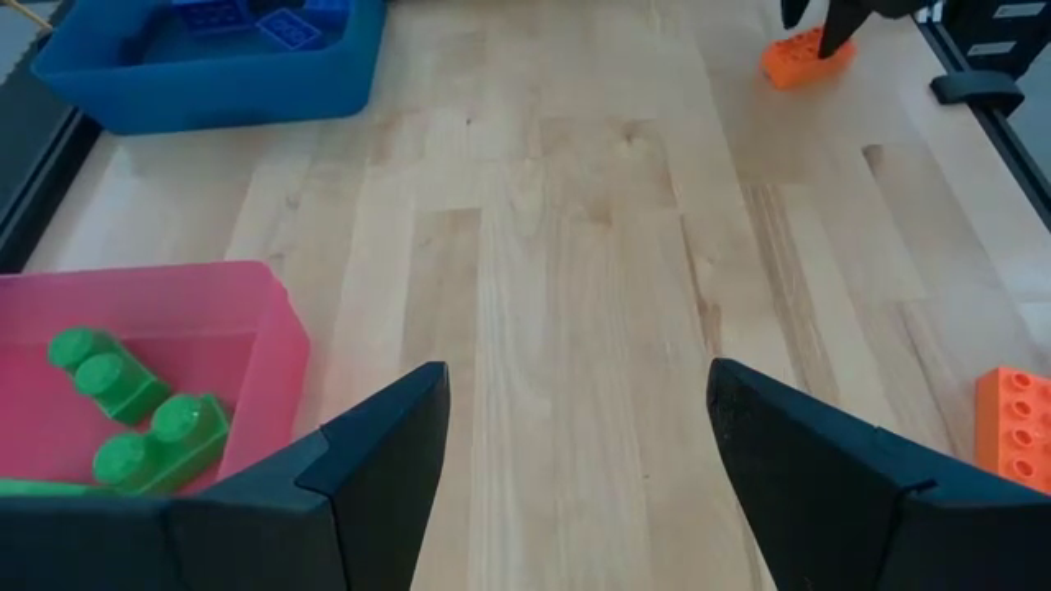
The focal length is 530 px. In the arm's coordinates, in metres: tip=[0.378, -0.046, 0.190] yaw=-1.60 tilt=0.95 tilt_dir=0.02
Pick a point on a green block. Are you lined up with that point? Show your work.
Green block: at (148, 462)
Where the gripper would land, going straight down: (576, 552)
Error right in the image ≈ -0.226 m
Error up in the image ≈ 0.040 m
Image right, in the arm's axes = (cos(yaw), sin(yaw)) = (cos(-1.60), sin(-1.60)) = (-0.029, -1.000)
Image up, in the arm's axes = (-sin(yaw), cos(yaw)) = (1.000, -0.029)
Move = error right · image right + error up · image up = -0.226 · (-0.029, -1.000) + 0.040 · (1.000, -0.029) = (0.047, 0.225) m
Target = tip + move = (0.378, -0.046) + (0.047, 0.225) = (0.425, 0.179) m
Length of the move = √(0.047² + 0.225²) = 0.230 m
Lined up (within 0.02 m)? 0.230 ≥ 0.02, so no
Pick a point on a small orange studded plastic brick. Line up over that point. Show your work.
Small orange studded plastic brick: at (793, 66)
Where the gripper would land, going straight down: (576, 552)
Error right in the image ≈ 0.187 m
Error up in the image ≈ 0.341 m
Image right, in the arm's axes = (cos(yaw), sin(yaw)) = (cos(-1.60), sin(-1.60)) = (-0.029, -1.000)
Image up, in the arm's axes = (-sin(yaw), cos(yaw)) = (1.000, -0.029)
Move = error right · image right + error up · image up = 0.187 · (-0.029, -1.000) + 0.341 · (1.000, -0.029) = (0.336, -0.197) m
Target = tip + move = (0.378, -0.046) + (0.336, -0.197) = (0.714, -0.243) m
Length of the move = √(0.336² + (-0.197)²) = 0.389 m
Lined up before moving (within 0.02 m)? 0.389 ≥ 0.02, so no
